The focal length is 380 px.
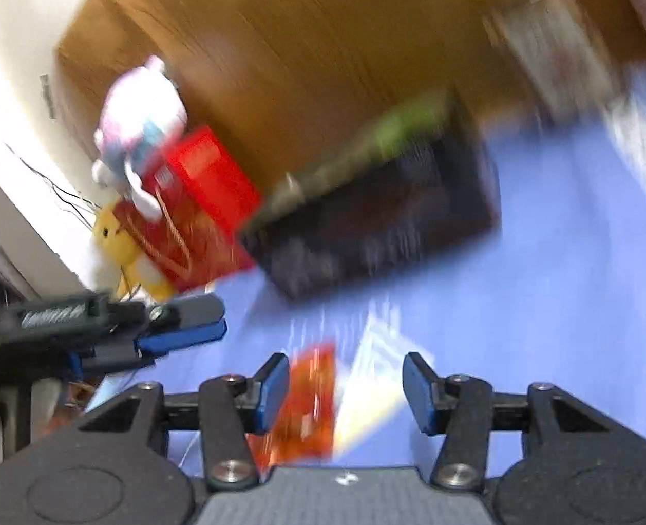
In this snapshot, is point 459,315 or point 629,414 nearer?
point 629,414

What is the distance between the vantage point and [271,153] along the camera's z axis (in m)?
0.547

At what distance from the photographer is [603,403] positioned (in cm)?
10.5

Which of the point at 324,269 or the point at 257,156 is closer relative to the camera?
the point at 324,269

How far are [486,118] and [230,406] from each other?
1.432ft

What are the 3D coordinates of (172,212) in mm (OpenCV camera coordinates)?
(-217, -72, 515)

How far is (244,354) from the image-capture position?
0.325 meters

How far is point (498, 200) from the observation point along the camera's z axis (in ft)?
0.833

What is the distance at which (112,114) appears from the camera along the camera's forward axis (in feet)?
1.424

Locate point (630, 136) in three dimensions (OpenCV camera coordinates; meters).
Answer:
(0.214, -0.090, 0.191)

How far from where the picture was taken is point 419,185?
0.242 m

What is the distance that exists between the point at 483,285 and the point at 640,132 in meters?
0.167

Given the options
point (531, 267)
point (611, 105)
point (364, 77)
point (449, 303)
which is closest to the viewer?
point (531, 267)

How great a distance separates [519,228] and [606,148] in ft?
0.322

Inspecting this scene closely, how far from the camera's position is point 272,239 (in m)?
0.320

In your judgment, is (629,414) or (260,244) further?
(260,244)

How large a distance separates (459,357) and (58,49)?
81.2cm

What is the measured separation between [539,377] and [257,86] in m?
0.486

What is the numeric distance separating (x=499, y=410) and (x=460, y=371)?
9.1 cm

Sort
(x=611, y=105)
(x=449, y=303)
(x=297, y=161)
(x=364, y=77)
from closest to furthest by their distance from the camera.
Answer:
(x=449, y=303) → (x=611, y=105) → (x=364, y=77) → (x=297, y=161)

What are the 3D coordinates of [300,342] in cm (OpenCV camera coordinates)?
(-1.7, 6.0, 28.1)

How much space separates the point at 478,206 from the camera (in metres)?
0.239

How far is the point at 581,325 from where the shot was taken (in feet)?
0.447
